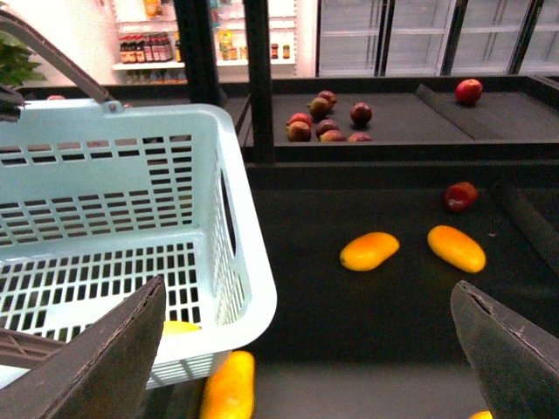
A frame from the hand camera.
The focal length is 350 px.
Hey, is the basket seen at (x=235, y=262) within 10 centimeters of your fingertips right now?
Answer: No.
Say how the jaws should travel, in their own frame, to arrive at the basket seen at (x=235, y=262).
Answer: Left 4.6 centimeters, down 11.3 centimeters, forward 15.8 centimeters.
